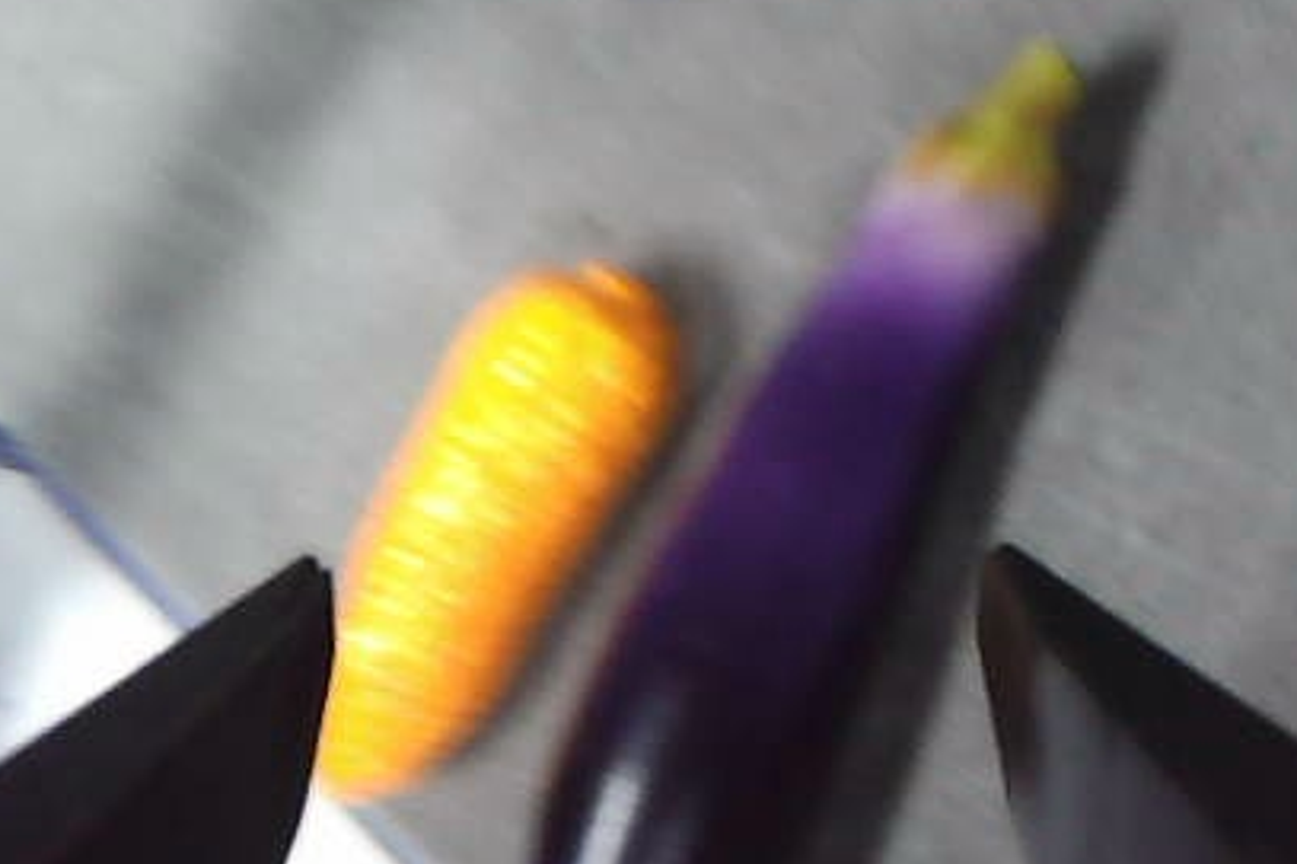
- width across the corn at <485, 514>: 4.8 cm
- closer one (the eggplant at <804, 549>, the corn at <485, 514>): The eggplant
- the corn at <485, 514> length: 13.7 cm
